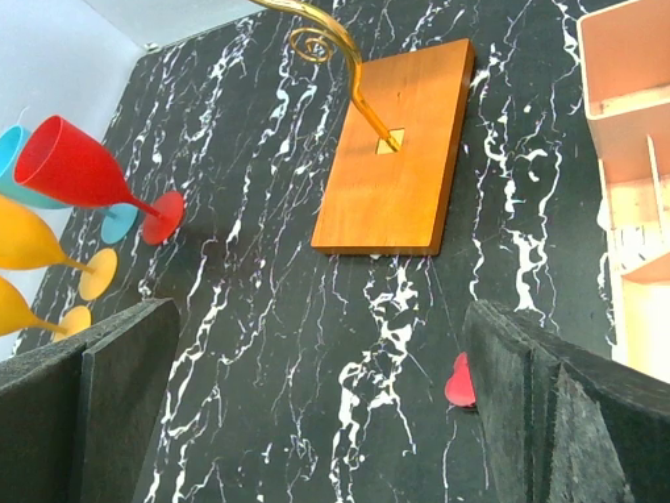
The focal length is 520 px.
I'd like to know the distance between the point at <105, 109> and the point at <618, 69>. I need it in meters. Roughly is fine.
0.80
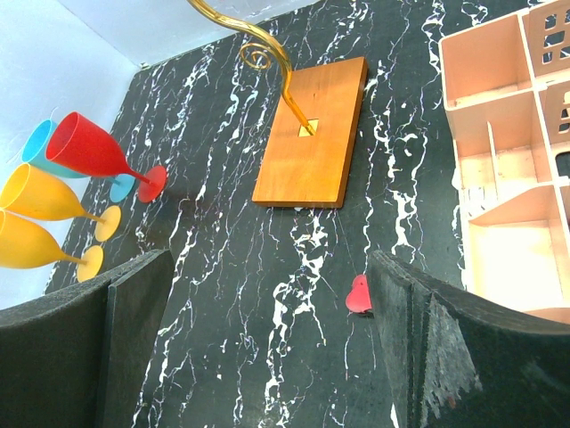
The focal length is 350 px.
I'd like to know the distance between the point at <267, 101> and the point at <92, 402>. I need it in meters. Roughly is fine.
0.53
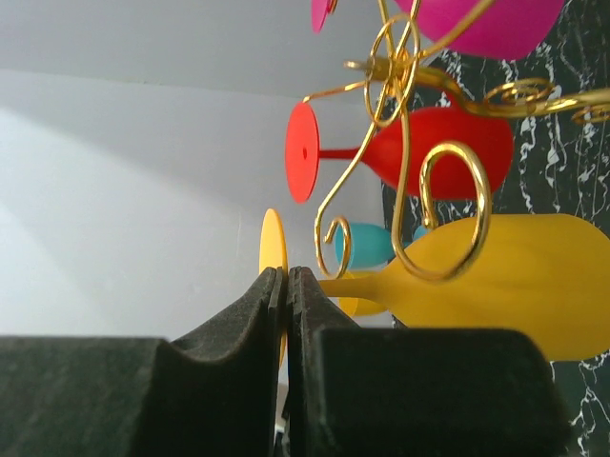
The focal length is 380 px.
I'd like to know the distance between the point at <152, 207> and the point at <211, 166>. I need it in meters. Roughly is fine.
0.15
